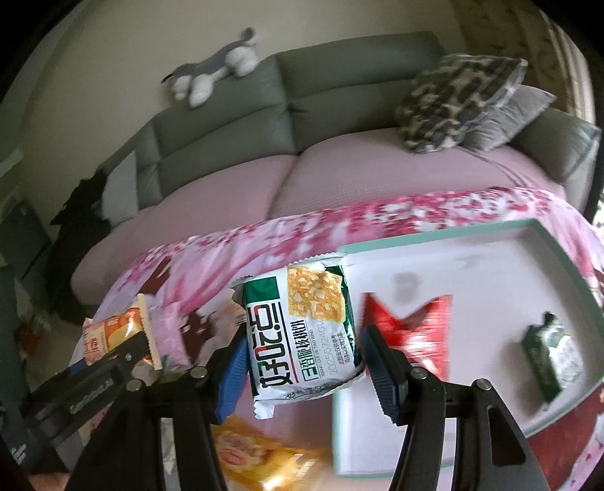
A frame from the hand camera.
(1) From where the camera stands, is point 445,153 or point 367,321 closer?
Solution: point 367,321
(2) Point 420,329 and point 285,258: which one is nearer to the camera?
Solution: point 420,329
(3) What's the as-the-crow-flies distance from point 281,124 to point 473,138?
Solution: ~74.1 centimeters
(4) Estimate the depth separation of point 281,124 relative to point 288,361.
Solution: ~74.6 centimeters
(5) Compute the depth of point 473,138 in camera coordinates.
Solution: ~38.0 centimeters
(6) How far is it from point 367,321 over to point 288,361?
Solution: ~9.3 centimeters
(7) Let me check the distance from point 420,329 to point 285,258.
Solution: ~21.5 centimeters
